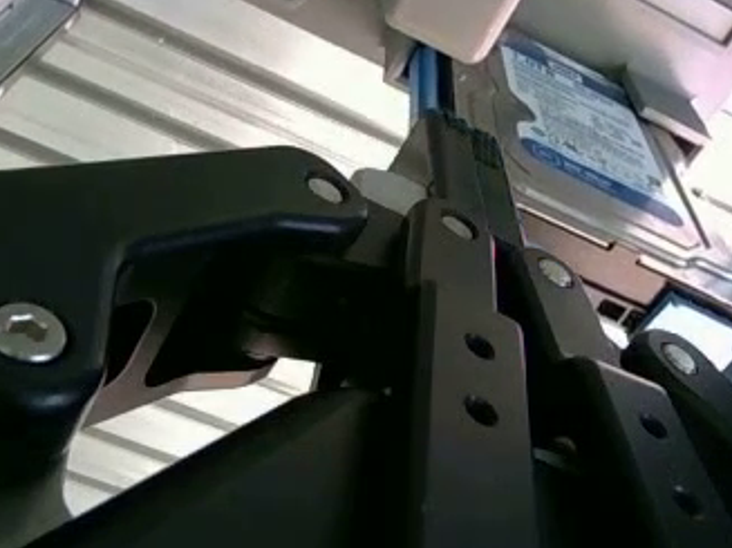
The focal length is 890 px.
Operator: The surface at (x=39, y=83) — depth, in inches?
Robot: About 15.1 in from the camera.
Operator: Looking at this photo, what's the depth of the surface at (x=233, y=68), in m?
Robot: Somewhere near 0.376 m.
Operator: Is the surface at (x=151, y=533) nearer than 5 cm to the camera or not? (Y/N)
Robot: N
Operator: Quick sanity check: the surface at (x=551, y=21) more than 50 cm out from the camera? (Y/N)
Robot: N
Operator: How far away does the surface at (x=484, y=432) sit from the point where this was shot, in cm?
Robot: That's 8.3 cm.
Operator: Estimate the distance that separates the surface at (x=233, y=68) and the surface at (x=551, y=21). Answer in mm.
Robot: roughly 135 mm
